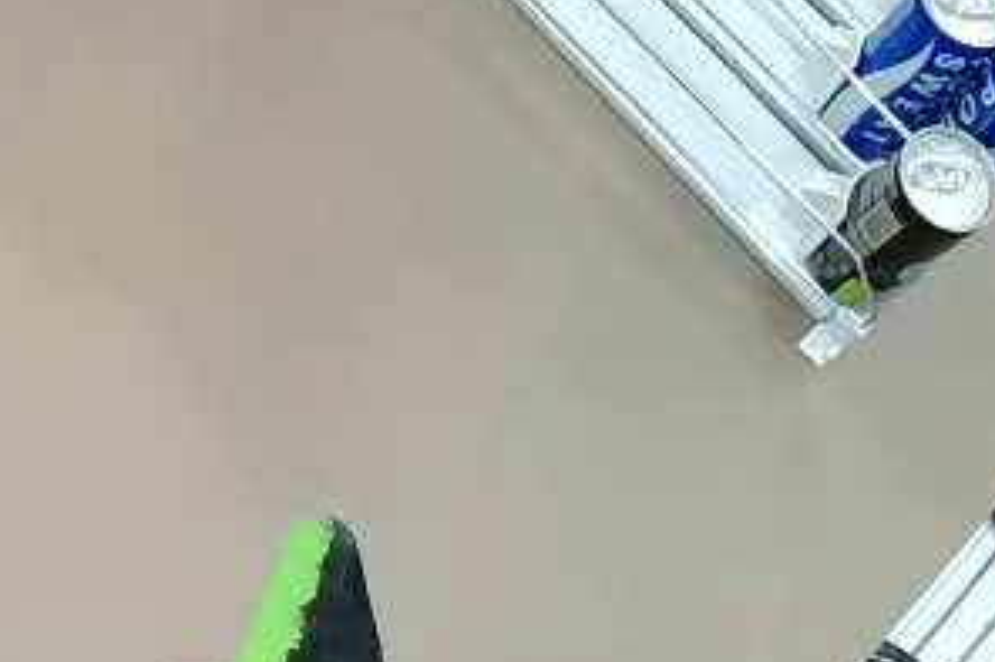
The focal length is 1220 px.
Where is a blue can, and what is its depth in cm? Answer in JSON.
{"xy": [952, 25], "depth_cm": 55.1}
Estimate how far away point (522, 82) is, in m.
0.645
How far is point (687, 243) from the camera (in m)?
0.631
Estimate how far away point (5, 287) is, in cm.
53.5
